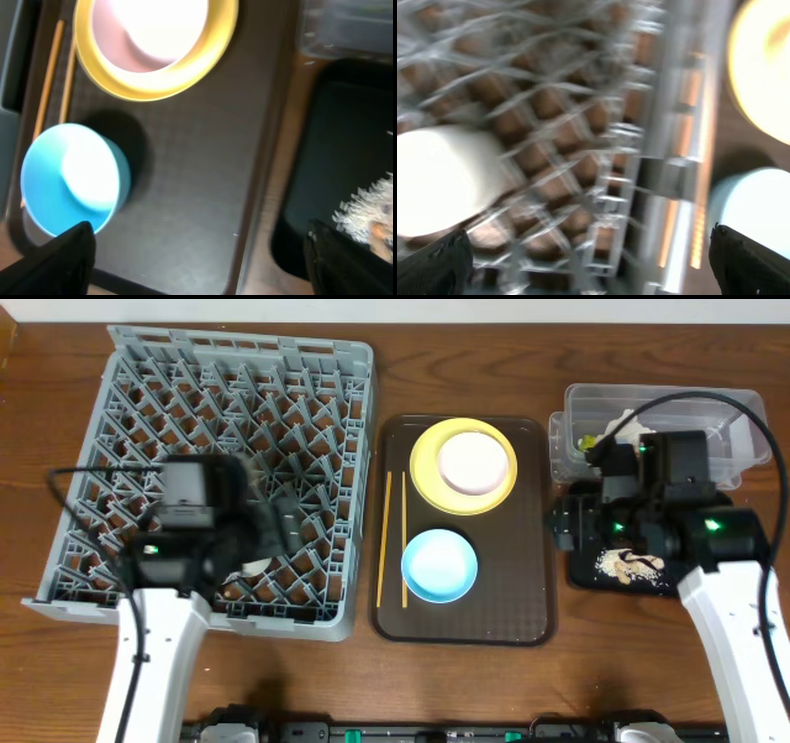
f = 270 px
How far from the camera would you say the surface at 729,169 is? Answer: 0.316 metres
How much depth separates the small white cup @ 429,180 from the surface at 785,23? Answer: 0.165 metres
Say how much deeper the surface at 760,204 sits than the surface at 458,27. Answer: 0.051 metres
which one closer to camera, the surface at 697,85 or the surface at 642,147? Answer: the surface at 697,85
